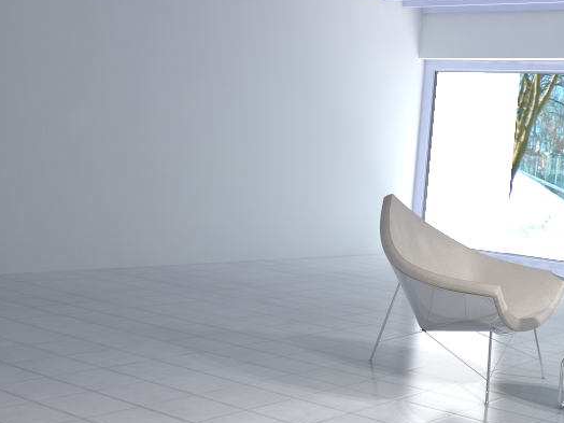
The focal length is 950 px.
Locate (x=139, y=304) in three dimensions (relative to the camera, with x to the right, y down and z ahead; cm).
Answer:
(-79, 51, 537)

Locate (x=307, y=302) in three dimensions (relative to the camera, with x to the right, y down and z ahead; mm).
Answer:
(157, 561, 5873)

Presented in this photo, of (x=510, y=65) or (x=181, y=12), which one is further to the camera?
(x=510, y=65)

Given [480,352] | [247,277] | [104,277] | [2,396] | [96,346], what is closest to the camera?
[2,396]

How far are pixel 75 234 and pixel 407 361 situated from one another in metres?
3.00

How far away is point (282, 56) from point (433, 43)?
7.25 ft

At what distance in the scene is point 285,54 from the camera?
8.06m

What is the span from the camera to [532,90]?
35.4 ft

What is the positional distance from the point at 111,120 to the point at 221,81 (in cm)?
114

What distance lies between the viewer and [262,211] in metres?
8.03

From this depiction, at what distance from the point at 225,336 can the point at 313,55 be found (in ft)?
14.0

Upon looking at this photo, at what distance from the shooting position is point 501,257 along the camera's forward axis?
924 cm

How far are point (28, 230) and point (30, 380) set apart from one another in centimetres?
286

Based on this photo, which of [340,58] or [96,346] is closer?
[96,346]

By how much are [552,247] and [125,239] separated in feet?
18.3

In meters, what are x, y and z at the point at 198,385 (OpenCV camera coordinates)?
(-0.31, 0.65, 3.62)

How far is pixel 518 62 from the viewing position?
9.14m

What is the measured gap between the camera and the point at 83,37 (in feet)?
21.1

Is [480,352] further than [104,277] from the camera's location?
No

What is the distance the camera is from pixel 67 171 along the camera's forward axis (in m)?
6.44

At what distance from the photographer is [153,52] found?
6.92 metres

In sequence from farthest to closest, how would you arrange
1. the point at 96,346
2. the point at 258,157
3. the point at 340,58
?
the point at 340,58 → the point at 258,157 → the point at 96,346

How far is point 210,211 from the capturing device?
297 inches
